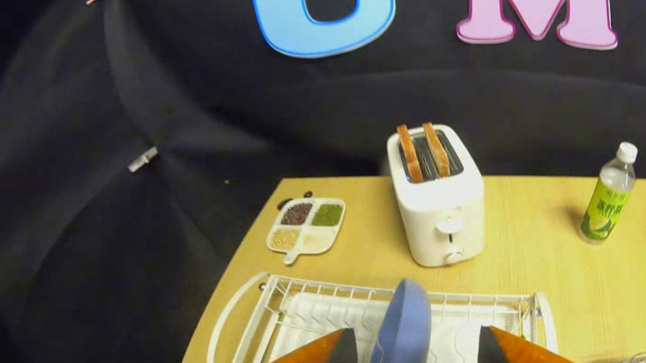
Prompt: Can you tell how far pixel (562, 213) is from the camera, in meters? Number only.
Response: 0.420

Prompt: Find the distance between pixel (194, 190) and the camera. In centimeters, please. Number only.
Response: 84.7

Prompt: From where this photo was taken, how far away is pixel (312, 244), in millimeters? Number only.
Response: 539

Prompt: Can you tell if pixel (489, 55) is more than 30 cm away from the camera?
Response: yes

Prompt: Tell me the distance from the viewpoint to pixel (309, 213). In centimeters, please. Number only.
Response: 61.0

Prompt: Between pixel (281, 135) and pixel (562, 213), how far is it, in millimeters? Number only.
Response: 649

